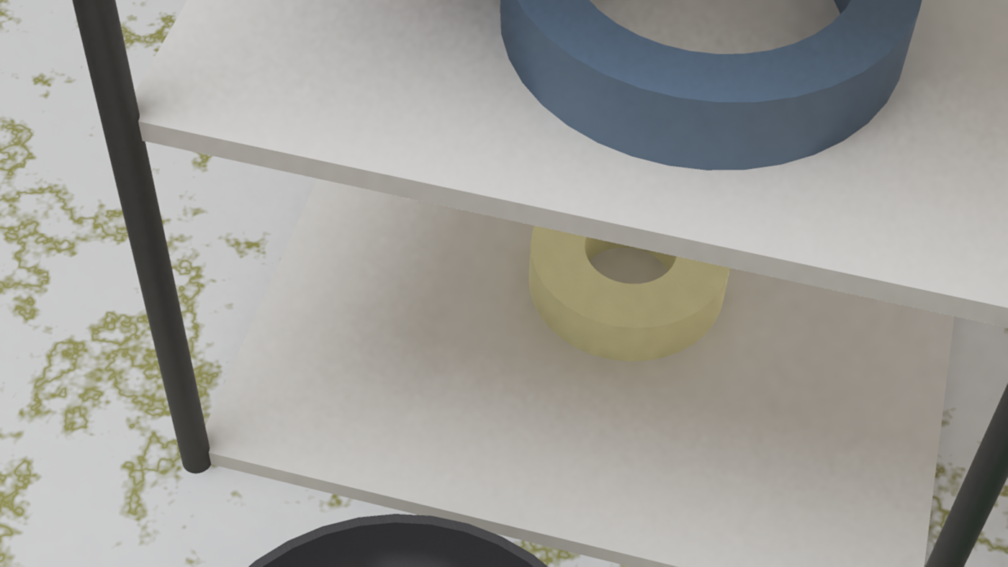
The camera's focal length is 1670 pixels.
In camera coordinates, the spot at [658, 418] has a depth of 55.5cm.
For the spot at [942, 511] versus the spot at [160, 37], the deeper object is the spot at [160, 37].
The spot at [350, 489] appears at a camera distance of 53.7cm.
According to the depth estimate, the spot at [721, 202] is 40.9cm from the camera.
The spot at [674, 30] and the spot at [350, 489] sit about 18.7cm from each other.
